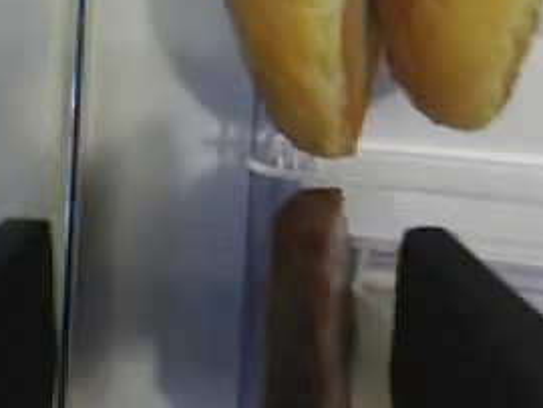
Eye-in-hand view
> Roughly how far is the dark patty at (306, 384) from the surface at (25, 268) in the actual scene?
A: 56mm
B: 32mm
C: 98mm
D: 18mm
C
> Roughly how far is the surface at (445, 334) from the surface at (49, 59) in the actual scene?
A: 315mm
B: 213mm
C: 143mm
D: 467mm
B
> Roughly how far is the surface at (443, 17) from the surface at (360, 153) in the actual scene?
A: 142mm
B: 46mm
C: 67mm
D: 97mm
D
